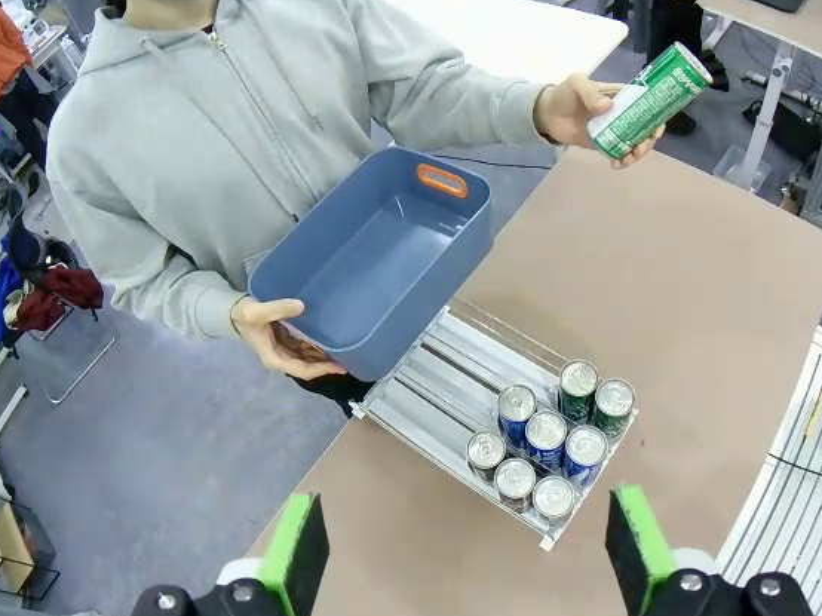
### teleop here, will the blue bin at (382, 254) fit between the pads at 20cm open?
Nope.

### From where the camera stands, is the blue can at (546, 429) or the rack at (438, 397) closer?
The blue can.

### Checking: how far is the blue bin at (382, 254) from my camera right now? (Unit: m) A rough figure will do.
0.72m.

